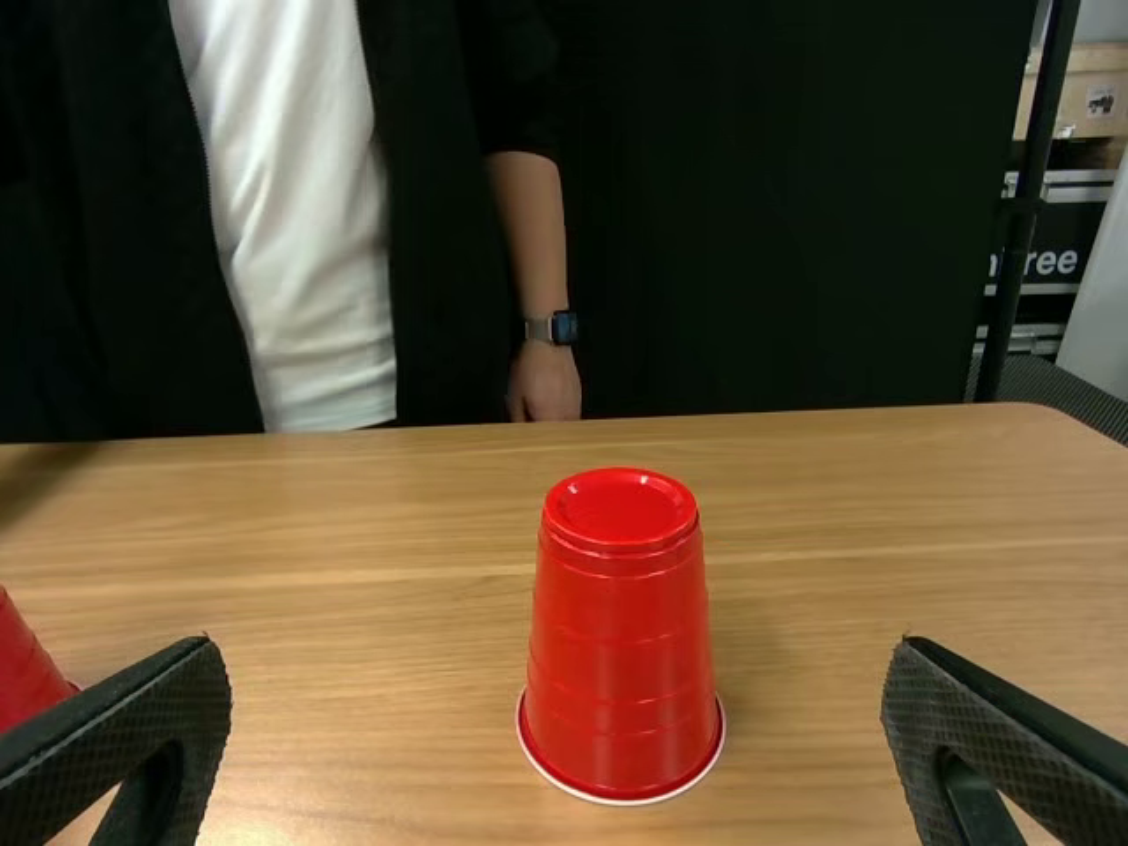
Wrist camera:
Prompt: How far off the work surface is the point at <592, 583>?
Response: about 3.9 inches

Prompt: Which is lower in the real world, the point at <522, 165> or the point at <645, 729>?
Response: the point at <645, 729>

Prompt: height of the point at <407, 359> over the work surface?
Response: about 2.0 inches

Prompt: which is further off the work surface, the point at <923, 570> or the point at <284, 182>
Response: the point at <284, 182>

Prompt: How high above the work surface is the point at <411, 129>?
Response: about 10.2 inches

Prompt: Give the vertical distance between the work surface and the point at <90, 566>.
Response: about 0.0 inches

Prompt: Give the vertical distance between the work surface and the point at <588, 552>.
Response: about 4.4 inches

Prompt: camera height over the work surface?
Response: about 10.1 inches

